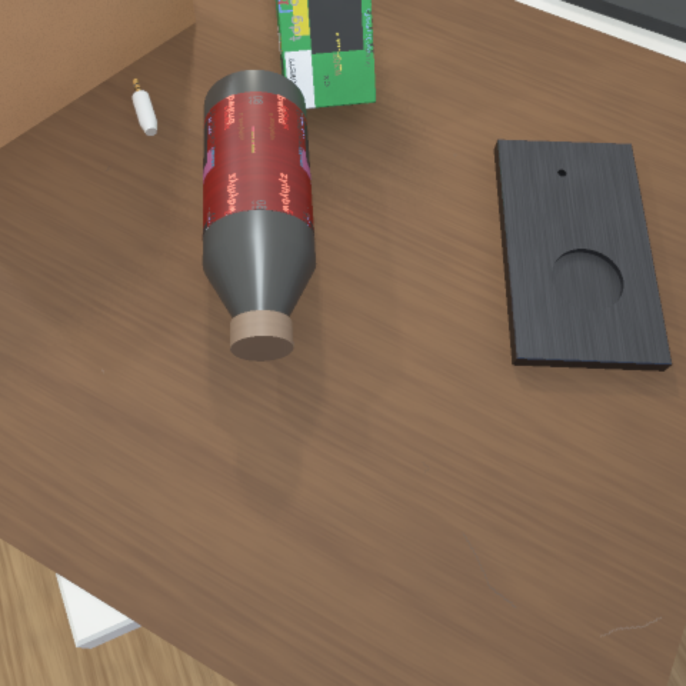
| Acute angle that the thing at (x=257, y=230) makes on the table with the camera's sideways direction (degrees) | 86° |
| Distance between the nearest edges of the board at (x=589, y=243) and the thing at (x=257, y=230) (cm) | 10.3 centimetres |
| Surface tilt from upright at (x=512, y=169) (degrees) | 90° |
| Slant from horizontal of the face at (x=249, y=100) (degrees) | 4° |
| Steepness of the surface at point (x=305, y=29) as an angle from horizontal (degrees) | 42° |
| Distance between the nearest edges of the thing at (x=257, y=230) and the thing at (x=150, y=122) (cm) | 3.6 centimetres |
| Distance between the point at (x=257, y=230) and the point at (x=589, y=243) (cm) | 18.2 centimetres |
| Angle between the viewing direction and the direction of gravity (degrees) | 24° |
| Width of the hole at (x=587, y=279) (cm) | 3.7 centimetres |
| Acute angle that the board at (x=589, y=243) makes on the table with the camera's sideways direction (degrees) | 89° |
